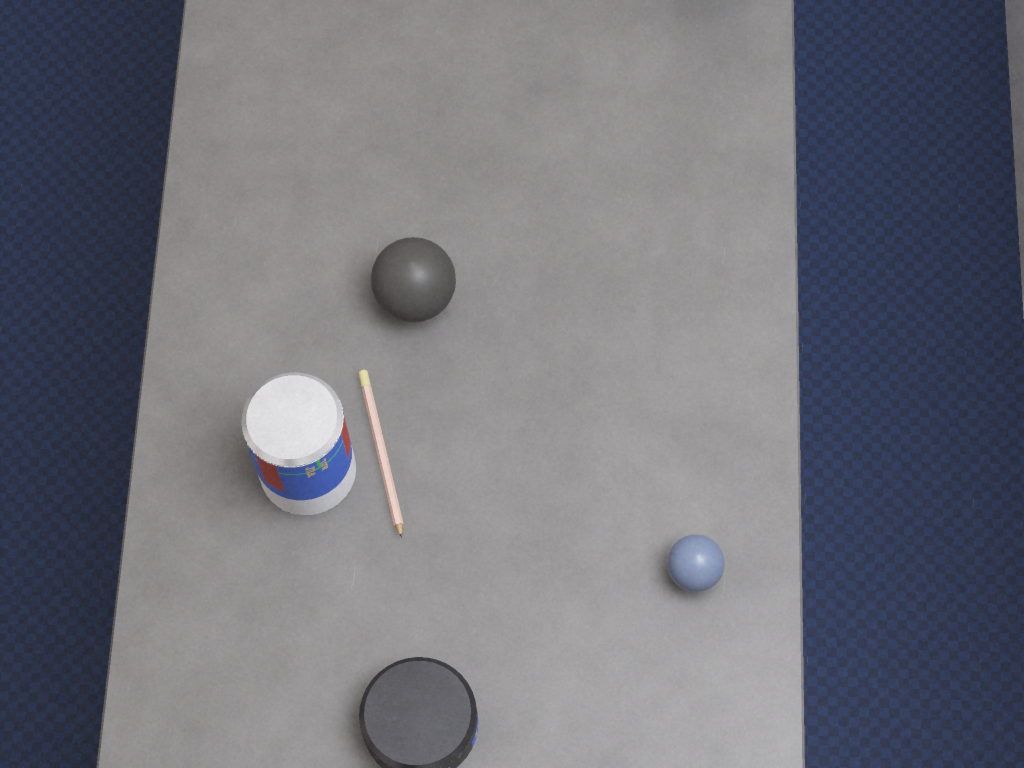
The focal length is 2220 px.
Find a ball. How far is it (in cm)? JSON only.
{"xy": [696, 563], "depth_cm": 162.8}
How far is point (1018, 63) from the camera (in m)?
2.475
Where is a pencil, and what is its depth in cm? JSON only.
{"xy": [381, 451], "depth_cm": 170.8}
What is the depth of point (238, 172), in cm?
181.8
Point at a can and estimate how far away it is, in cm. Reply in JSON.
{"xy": [299, 443], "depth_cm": 160.1}
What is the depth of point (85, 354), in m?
2.422
